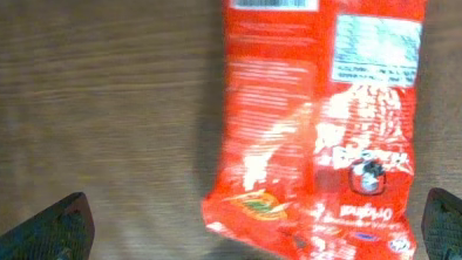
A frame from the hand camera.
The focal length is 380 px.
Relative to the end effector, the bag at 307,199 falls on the right.
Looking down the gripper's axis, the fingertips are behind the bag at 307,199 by 6.7 cm.
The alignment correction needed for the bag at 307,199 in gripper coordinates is 2.4 cm right and 6.0 cm down.
